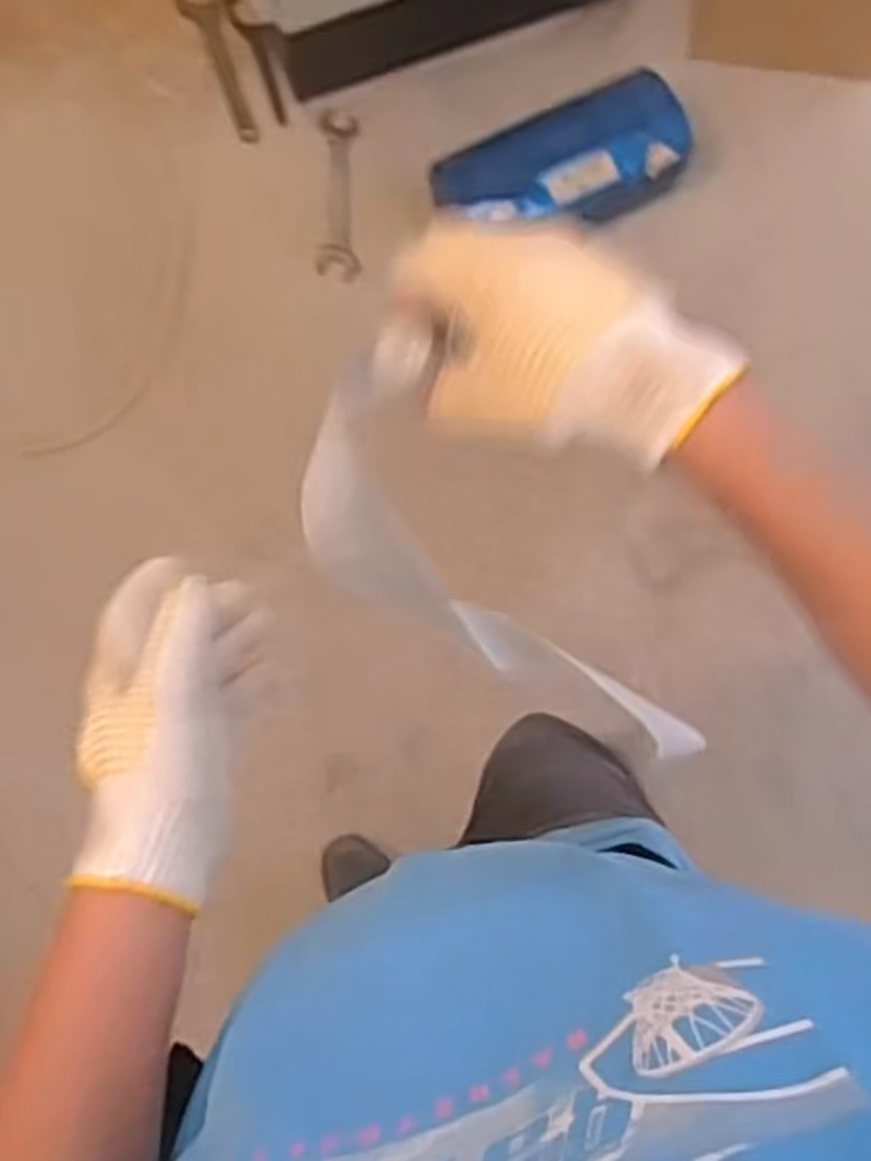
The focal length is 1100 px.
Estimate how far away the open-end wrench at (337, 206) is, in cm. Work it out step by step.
Edge pixels: (340, 108), (339, 282)
Physical size across the view ≈ 25.6 cm
Apparent size = √((340 − 339)² + (282 − 108)²) = 174 px
Distance from the camera = focal length × physical size / apparent size = 1100 × 25.6 / 174 = 161.8 cm
